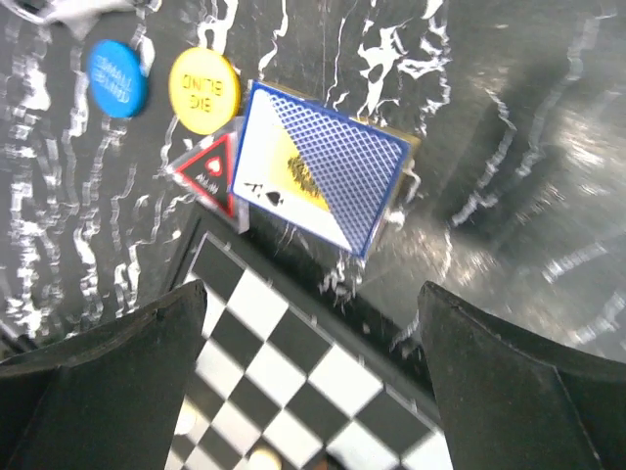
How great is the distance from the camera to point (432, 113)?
0.606ft

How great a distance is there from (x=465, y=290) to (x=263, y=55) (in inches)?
6.70

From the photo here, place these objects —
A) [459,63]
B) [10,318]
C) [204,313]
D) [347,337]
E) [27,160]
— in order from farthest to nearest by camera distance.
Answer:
[10,318], [27,160], [347,337], [459,63], [204,313]

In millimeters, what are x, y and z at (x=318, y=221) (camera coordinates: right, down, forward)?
(3, -9, 206)

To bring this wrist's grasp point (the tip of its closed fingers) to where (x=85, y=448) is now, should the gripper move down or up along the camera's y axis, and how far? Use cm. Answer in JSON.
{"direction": "down", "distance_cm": 2.0}

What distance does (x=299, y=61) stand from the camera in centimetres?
20.7

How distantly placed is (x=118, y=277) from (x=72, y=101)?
0.484ft

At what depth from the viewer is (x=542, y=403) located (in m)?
0.067

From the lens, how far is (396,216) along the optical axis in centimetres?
20.8

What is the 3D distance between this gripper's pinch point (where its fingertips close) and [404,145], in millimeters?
80

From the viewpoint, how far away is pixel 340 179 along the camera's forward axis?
19.4 cm

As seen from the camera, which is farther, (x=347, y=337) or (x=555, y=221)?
(x=347, y=337)

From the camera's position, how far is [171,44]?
0.789 feet

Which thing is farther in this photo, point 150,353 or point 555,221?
point 555,221

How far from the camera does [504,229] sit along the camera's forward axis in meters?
0.185

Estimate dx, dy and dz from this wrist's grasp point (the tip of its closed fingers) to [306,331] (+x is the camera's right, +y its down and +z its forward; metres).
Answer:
(-0.003, 0.036, 0.082)

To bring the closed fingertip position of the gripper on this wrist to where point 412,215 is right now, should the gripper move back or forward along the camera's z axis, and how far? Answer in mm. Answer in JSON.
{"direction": "forward", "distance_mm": 54}

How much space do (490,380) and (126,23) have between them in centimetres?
29.1

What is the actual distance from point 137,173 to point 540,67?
0.263 m

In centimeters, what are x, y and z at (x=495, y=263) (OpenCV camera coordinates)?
(9.1, 1.3, 19.2)

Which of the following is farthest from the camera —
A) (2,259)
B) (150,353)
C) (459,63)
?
(2,259)

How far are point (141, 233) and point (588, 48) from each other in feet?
0.984

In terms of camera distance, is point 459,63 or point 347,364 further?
point 347,364

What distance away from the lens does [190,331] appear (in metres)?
0.129

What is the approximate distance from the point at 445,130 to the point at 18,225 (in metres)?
0.421

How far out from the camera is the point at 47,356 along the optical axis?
0.243 ft

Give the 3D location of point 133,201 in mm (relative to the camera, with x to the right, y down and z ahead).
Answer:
(-141, -29, 298)
